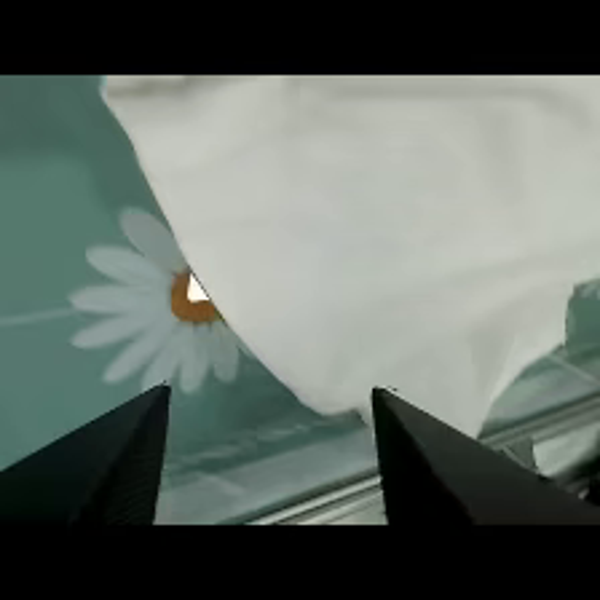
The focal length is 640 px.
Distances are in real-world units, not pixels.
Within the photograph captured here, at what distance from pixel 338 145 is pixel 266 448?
176 mm

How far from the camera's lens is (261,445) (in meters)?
0.360

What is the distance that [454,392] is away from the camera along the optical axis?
44.6cm

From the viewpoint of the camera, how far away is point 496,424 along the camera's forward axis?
1.655 ft

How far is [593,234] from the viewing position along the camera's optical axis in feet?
1.377

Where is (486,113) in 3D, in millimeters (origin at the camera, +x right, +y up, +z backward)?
(100, 95, -311)

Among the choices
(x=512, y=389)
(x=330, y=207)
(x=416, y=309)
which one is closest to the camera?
(x=330, y=207)

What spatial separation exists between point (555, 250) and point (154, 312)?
269 millimetres

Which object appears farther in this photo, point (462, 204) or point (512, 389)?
point (512, 389)

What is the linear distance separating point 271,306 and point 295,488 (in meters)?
0.148

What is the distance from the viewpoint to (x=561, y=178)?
14.54 inches

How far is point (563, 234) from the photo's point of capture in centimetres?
40.3

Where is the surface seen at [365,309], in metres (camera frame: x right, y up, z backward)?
(0.046, 0.000, -0.347)

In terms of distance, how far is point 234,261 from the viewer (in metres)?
0.281

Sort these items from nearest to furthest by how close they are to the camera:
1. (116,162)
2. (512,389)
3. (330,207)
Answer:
(116,162) → (330,207) → (512,389)

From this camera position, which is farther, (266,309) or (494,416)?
(494,416)

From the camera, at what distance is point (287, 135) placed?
0.263 metres

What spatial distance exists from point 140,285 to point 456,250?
18.5 centimetres

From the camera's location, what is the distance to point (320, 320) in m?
0.331

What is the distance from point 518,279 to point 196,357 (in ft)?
0.727

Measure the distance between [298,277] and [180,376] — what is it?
0.073 metres

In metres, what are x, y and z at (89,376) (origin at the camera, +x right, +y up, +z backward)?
(-0.081, -0.028, -0.273)

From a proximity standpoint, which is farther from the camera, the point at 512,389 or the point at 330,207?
the point at 512,389
